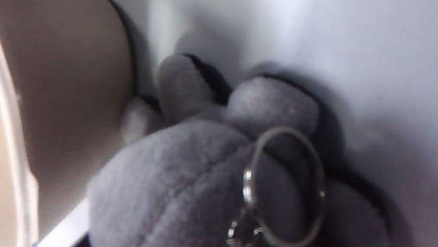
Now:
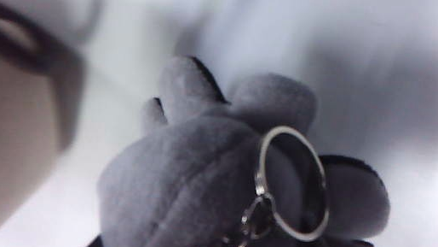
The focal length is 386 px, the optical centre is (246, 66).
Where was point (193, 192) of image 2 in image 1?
moved
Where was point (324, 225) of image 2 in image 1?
on the gripper
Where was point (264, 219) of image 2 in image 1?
on the gripper
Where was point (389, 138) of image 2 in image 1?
out of view
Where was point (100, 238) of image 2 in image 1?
on the gripper
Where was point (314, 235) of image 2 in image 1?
on the gripper
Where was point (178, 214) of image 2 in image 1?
moved
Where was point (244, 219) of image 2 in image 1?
moved
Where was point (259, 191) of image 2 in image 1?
moved
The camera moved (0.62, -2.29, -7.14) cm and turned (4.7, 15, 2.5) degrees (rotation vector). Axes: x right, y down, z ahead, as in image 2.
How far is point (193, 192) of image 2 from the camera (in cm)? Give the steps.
Same point in image 1: it moved, so can't triangulate
Depth ≈ 7.3 cm
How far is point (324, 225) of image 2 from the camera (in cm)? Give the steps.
Same point in image 1: it moves with the camera, so can't triangulate
Depth ≈ 8.6 cm
